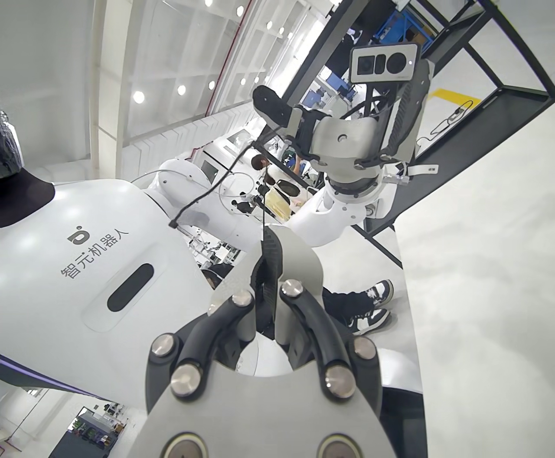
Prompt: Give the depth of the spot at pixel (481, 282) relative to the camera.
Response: The spot at pixel (481, 282) sits about 289 mm away.

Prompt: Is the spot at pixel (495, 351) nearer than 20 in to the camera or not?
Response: yes

